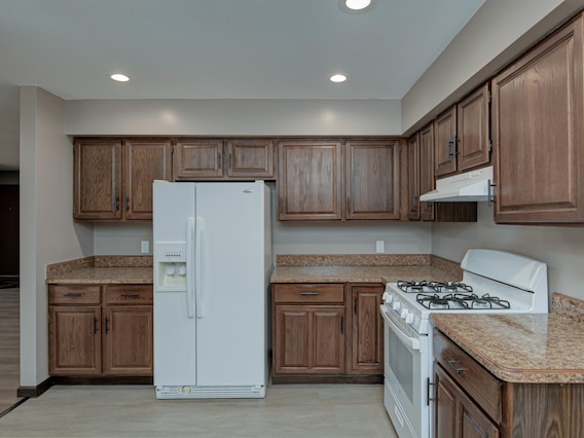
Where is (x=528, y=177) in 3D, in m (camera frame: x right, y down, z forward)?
(1.02, -0.18, 1.55)

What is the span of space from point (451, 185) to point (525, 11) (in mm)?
1057

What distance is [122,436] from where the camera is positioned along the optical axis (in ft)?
7.79

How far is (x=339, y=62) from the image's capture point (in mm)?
2507

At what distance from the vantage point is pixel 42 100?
9.99 ft

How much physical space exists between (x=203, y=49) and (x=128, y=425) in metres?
2.52

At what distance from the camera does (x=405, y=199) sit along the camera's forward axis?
3296mm

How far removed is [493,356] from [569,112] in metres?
0.92

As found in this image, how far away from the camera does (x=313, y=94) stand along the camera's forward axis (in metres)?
3.13

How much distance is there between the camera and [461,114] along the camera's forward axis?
226 centimetres

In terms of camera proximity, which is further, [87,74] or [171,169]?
[171,169]

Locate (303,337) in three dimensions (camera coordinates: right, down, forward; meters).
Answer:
(0.10, 0.97, 2.99)

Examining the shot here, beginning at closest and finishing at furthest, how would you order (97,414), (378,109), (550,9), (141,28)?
(550,9), (141,28), (97,414), (378,109)

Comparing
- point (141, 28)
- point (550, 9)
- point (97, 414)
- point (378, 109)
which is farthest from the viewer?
point (378, 109)

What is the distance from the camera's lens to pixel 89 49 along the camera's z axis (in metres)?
2.37

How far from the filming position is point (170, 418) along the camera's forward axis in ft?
8.45

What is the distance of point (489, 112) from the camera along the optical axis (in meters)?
1.91

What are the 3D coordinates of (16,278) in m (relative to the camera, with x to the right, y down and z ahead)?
(-6.02, 1.30, 8.23)

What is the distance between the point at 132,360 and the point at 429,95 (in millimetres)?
3090

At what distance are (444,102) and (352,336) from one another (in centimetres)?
190

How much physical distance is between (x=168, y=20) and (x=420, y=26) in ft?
4.53

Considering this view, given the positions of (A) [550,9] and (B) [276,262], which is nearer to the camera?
(A) [550,9]

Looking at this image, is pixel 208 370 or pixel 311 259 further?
pixel 311 259
